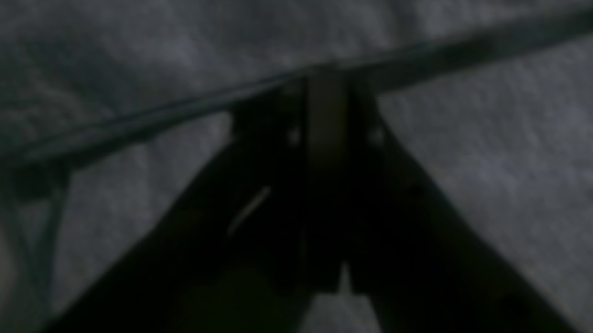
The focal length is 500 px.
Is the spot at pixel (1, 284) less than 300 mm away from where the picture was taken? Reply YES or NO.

YES

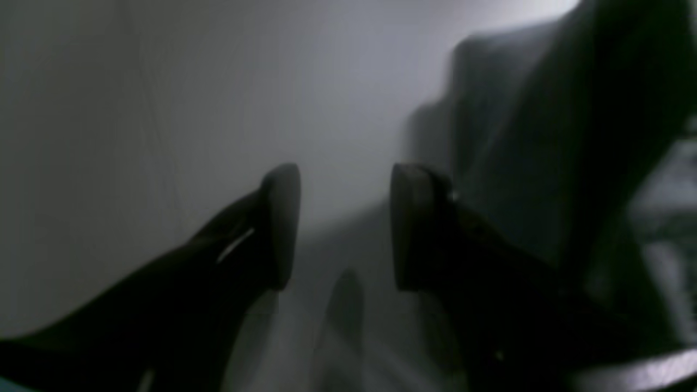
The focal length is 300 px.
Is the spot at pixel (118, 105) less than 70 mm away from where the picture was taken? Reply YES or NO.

NO

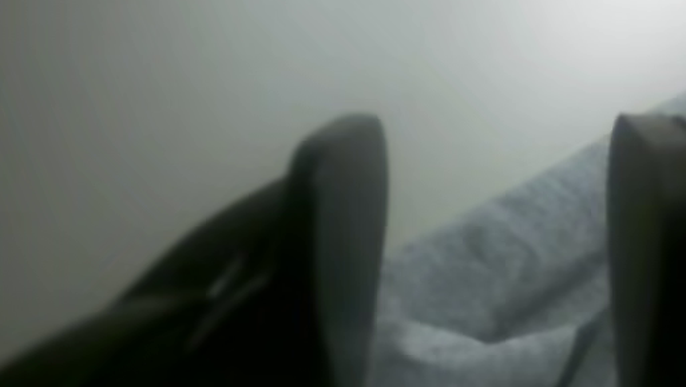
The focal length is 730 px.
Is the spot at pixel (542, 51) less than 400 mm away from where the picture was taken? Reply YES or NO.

YES

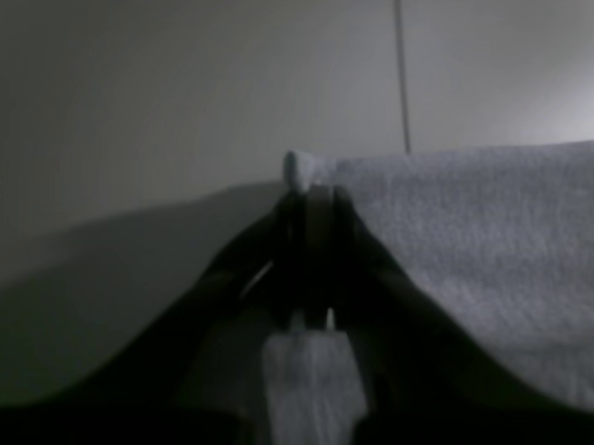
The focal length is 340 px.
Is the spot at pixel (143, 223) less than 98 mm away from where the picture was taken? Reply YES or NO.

NO

